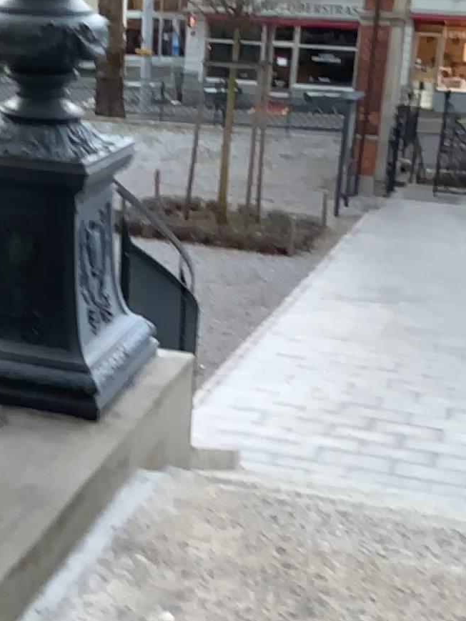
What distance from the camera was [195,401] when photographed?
422 centimetres

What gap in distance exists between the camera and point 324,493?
347cm

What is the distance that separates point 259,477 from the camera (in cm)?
358

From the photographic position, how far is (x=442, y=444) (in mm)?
4012

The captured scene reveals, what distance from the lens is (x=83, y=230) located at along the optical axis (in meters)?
3.52

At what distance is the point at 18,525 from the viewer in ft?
8.95

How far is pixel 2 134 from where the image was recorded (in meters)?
3.29

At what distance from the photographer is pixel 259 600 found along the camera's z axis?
2.79 m

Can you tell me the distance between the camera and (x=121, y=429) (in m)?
3.36
